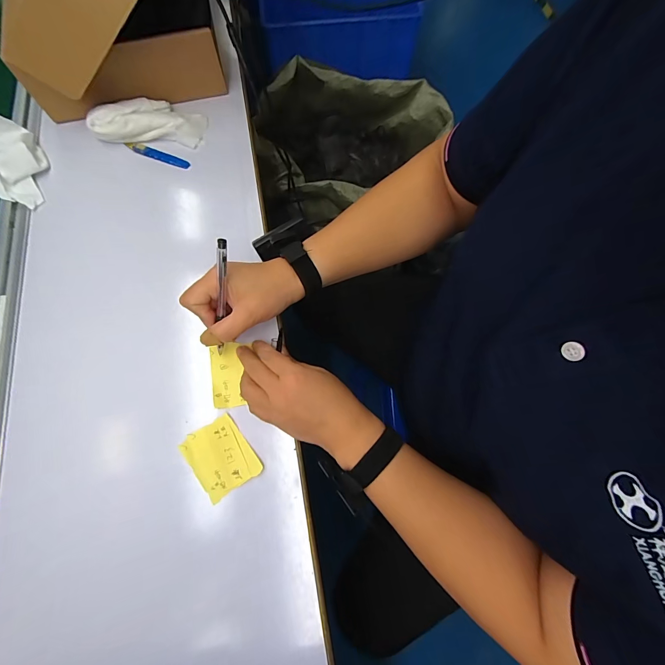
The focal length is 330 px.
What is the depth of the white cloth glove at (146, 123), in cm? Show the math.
Edge pixels: (85, 118), (206, 125)
Real size ≈ 17.3 cm
Apparent size = √((206 - 85)² + (125 - 118)²) = 121 px
Distance from the camera = focal length · real size / apparent size = 330 · 17.3 / 121 = 47.2 cm
